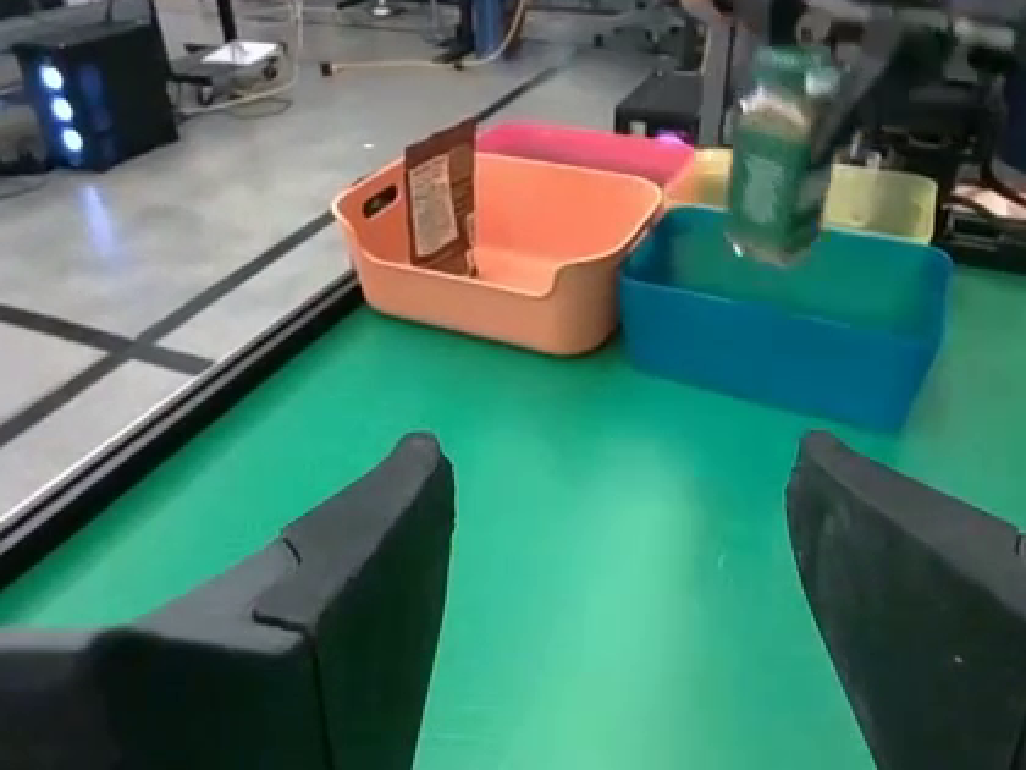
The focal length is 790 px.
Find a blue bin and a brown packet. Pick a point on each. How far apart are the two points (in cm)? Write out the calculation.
Blue bin: pixel (812, 338), depth ≈ 45.6 cm
Brown packet: pixel (443, 157), depth ≈ 54.4 cm
Offset in the image plane ≈ 25.6 cm
Depth offset = 54.4 - 45.6 = 8.8 cm
Distance = √(offset in the image plane² + depth offset²) = √(25.6² + 8.8²) = 27.1 cm
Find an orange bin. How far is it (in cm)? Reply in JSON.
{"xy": [563, 216], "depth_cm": 62.1}
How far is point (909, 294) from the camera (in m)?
0.52
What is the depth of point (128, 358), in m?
2.16
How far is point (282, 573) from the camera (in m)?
0.07
